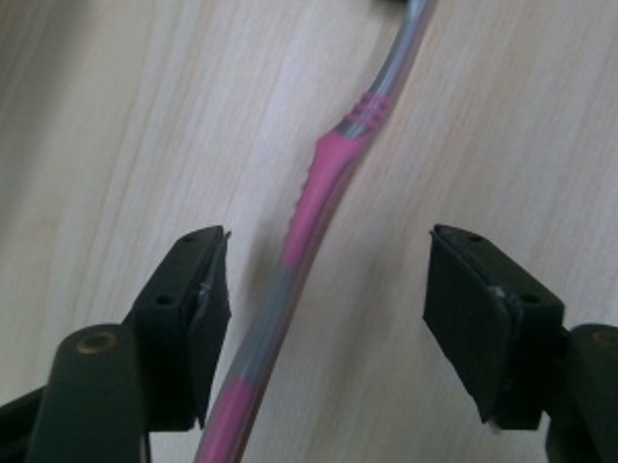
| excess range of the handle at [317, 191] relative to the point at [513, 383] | 51 millimetres |
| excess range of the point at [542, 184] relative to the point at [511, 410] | 55 millimetres |
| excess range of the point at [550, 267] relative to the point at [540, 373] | 57 millimetres |
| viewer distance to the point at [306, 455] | 130 millimetres |
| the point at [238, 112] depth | 132 millimetres |
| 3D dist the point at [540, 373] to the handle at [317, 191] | 70 millimetres |
